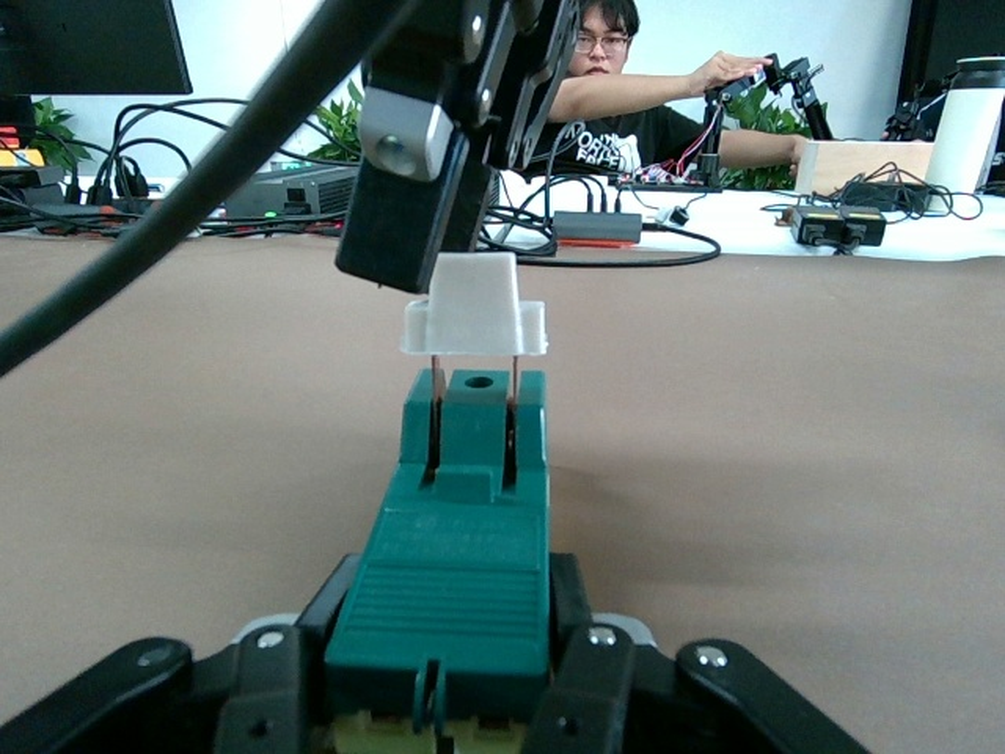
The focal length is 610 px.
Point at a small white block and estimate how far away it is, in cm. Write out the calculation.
Location: (475, 307)
Edge pixels: (409, 304), (542, 304)
Size in pixels = 542 - 409 = 133 px
True size ~ 3.9 cm
Depth = focal length * true size / size in pixels = 610 * 3.9 / 133 = 17.9 cm
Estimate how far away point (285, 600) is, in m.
0.169
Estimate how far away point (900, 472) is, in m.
0.232
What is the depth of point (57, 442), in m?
0.249
